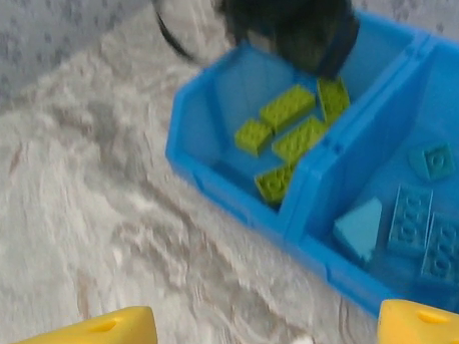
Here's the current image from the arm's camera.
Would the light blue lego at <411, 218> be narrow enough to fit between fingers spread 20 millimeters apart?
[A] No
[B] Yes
A
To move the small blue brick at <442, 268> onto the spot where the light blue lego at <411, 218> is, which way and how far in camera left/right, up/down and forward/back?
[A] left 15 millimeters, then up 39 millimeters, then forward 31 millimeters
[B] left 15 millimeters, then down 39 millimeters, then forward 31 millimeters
A
